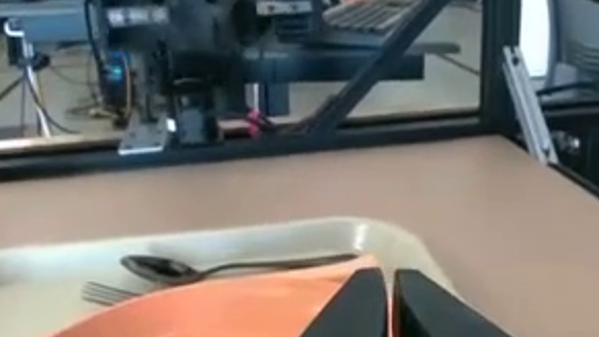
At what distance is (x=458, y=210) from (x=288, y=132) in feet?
0.86

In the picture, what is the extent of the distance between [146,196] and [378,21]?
0.60m

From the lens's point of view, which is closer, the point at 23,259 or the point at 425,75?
the point at 23,259

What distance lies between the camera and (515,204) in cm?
62.9

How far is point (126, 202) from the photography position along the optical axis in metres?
0.68

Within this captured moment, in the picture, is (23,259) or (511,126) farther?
(511,126)

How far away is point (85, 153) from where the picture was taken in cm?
83.1

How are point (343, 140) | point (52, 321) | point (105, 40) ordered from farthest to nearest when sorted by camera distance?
point (343, 140)
point (105, 40)
point (52, 321)

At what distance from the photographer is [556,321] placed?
43.4 centimetres

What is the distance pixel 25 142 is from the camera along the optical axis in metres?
0.84

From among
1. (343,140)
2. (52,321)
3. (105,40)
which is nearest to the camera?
(52,321)

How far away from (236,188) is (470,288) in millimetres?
302

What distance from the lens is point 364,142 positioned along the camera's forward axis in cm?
81.6

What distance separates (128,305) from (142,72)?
0.39 metres

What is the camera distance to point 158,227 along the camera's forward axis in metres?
0.62

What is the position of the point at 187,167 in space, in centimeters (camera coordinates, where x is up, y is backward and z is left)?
(0.1, -78.1, 12.9)

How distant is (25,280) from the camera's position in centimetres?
54.0

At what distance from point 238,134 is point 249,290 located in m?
0.40

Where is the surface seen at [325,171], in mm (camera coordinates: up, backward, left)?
(-4, -742, -29)

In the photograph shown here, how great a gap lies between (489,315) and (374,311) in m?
0.39

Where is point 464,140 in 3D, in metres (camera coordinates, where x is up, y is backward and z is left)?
(0.034, -0.825, -0.207)

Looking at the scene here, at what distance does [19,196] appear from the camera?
2.364 ft
